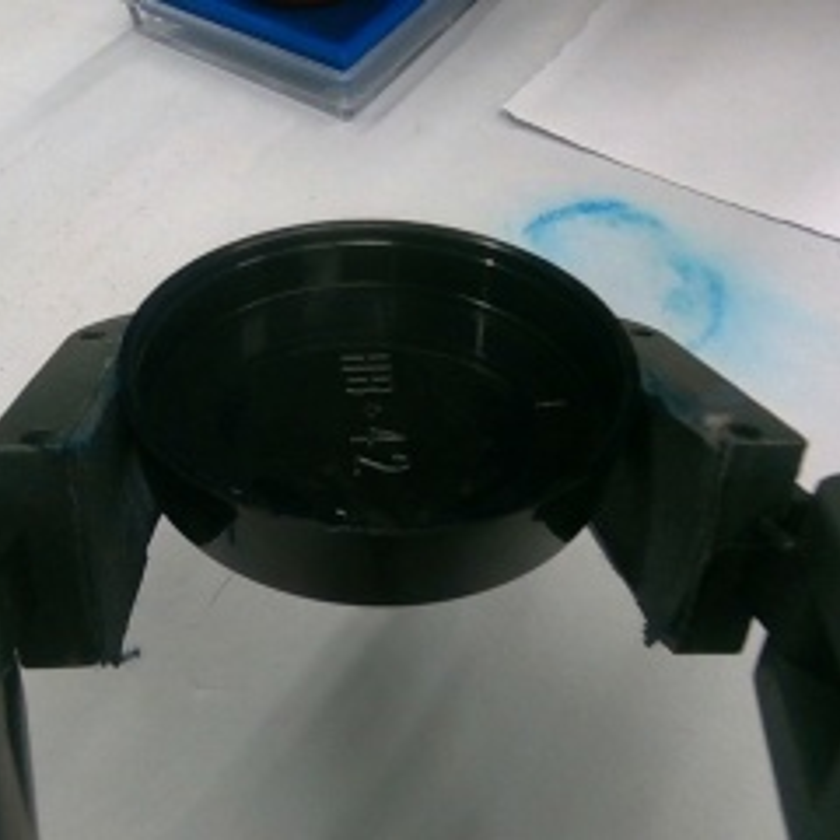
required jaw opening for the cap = 5.7 cm.
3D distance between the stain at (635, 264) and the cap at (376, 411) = 9.8 cm.
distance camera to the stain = 16.9 cm.
